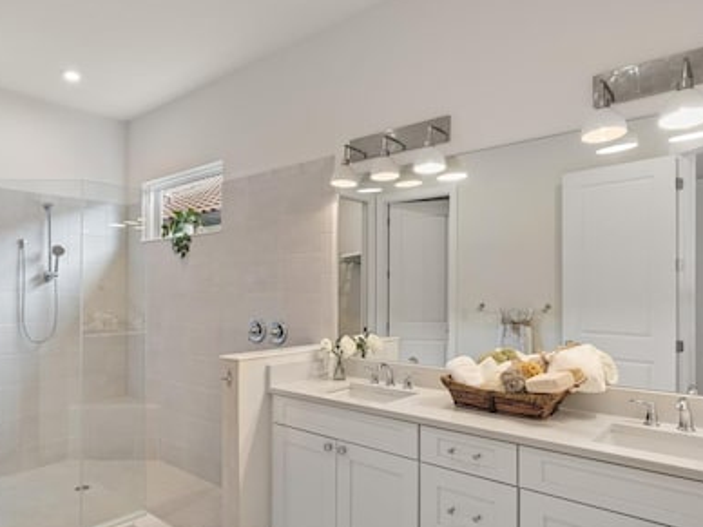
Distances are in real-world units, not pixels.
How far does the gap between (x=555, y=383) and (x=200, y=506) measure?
2241 mm

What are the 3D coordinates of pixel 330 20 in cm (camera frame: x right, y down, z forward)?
(-15, -136, 291)

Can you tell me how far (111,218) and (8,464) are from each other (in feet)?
5.36

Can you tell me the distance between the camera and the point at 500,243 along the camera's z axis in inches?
92.4

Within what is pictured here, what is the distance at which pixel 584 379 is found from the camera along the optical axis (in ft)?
6.29

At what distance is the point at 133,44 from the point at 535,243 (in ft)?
8.52

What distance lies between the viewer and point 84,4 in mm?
2568

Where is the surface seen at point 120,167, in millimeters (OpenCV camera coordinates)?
(-2096, -863, 4245)

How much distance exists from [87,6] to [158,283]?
1.99 m

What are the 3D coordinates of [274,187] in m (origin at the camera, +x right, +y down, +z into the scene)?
(-0.51, -0.48, 3.15)

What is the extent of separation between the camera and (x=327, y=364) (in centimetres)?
271

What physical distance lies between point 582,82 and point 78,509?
326cm

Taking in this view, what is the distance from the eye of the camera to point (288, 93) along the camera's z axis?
3.13 metres

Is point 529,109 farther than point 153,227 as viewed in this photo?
No

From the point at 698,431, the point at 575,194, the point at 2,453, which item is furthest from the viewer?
the point at 2,453

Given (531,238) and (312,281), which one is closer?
(531,238)

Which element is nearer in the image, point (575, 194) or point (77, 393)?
point (575, 194)

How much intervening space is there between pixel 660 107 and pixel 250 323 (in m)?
2.33

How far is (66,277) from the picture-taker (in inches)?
108

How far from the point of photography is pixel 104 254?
2.89m

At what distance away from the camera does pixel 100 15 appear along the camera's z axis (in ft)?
8.78

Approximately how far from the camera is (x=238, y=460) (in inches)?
89.0

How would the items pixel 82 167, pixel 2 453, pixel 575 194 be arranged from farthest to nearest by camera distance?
pixel 82 167 → pixel 2 453 → pixel 575 194
